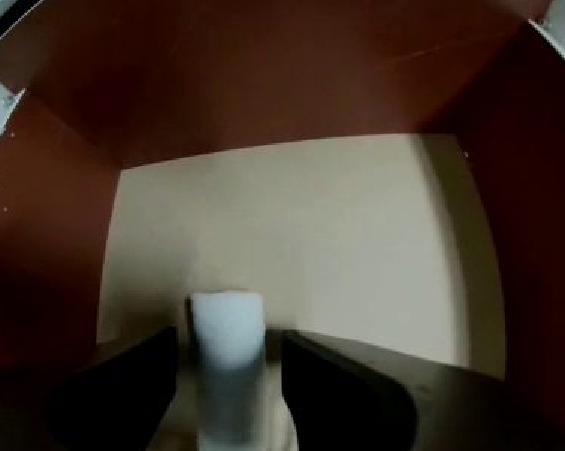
| farther from camera (pixel x=340, y=266 vs pixel x=337, y=18) | pixel x=340, y=266 |
| farther from camera (pixel x=145, y=227 vs pixel x=132, y=57) | pixel x=145, y=227 |
| farther from camera (pixel x=111, y=50 vs pixel x=383, y=61) | pixel x=383, y=61 |
| depth at pixel x=166, y=121 (cm) | 12.0 |
